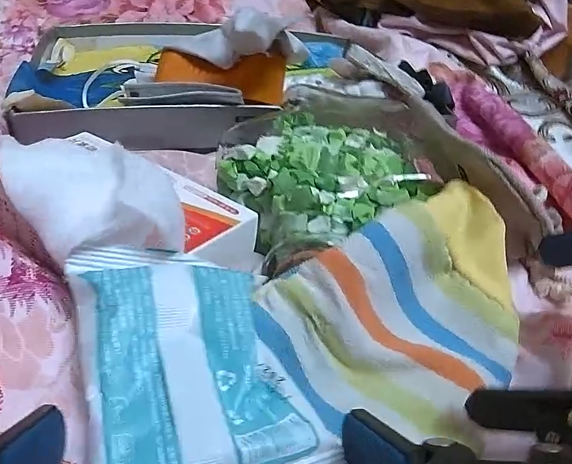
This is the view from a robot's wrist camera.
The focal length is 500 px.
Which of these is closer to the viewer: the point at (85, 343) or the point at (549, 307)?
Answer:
The point at (85, 343).
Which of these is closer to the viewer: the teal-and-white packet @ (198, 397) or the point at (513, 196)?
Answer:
The teal-and-white packet @ (198, 397).
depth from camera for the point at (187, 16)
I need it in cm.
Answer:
Roughly 59.8 centimetres.
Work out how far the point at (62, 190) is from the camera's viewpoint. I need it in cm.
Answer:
Roughly 18.9 centimetres.
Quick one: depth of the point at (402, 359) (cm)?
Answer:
Roughly 20.3 centimetres.
